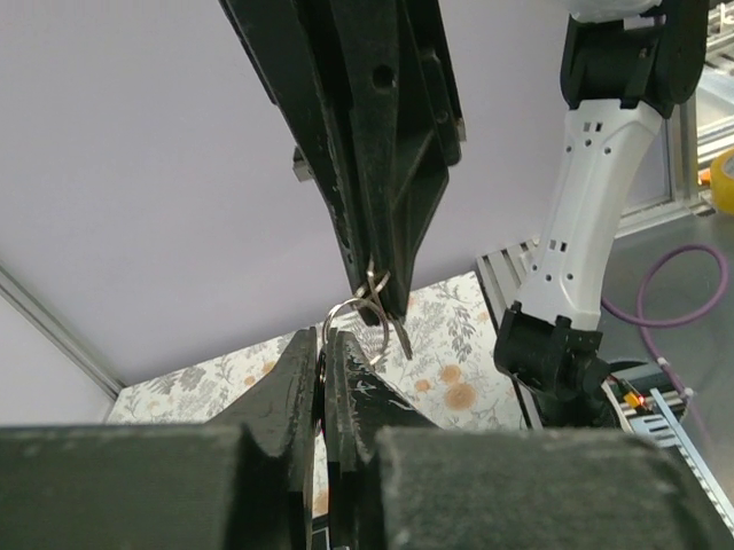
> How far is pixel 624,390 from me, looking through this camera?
21.1 inches.
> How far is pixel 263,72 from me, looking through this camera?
6.4 inches.
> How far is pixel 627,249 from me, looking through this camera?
27.0 inches.
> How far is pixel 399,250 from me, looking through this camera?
6.8 inches.
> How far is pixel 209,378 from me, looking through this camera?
33.2 inches.
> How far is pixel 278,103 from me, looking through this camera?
6.6 inches.
